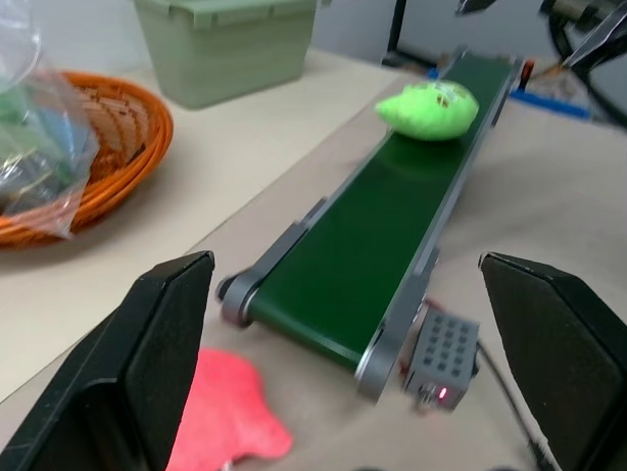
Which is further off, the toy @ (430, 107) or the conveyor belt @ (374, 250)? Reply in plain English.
Between the toy @ (430, 107) and the conveyor belt @ (374, 250), the object deeper in the scene is the toy.
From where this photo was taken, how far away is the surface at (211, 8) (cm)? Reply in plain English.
The estimated depth of the surface at (211, 8) from the camera is 46.6 centimeters.
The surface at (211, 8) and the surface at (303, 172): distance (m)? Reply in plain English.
As the crow flies, the surface at (211, 8) to the surface at (303, 172) is 0.217 meters.
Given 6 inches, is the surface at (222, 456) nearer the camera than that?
Nope
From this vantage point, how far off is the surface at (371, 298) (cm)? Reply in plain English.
The estimated depth of the surface at (371, 298) from the camera is 25.9 centimeters.
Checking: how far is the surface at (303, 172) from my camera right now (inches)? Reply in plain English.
From the lens, the surface at (303, 172) is about 18.8 inches away.
